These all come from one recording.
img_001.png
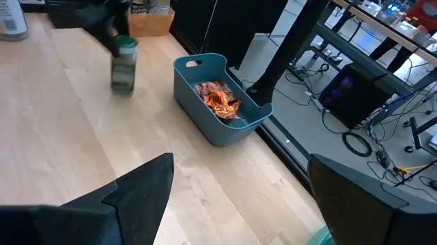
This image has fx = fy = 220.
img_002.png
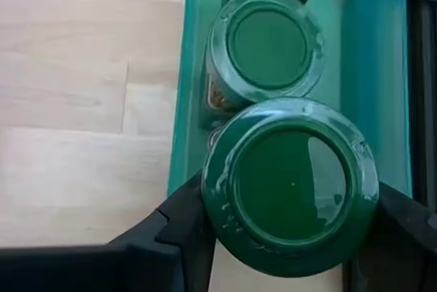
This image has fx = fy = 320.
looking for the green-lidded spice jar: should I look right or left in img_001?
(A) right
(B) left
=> B
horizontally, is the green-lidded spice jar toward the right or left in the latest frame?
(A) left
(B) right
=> B
